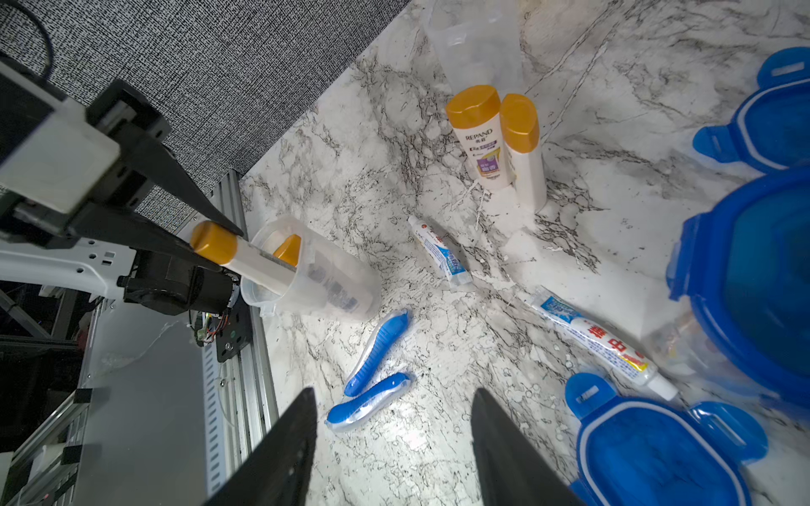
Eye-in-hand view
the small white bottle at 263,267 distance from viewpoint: 0.228 m
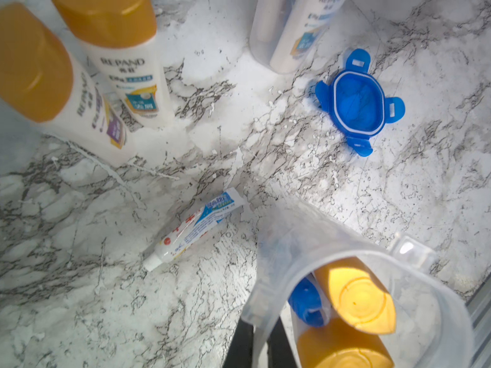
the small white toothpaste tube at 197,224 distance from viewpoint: 0.193 m
